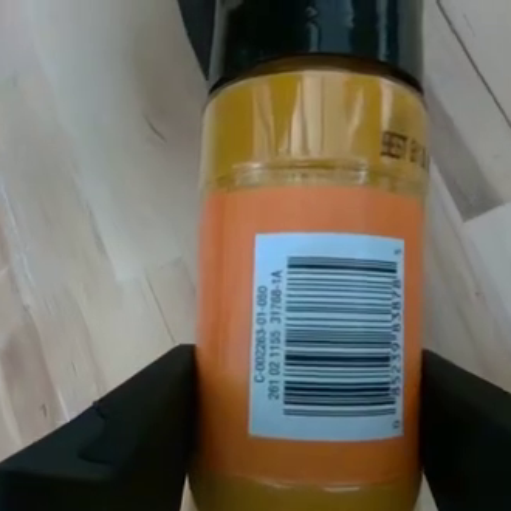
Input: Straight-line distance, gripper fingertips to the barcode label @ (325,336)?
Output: 0.030 m
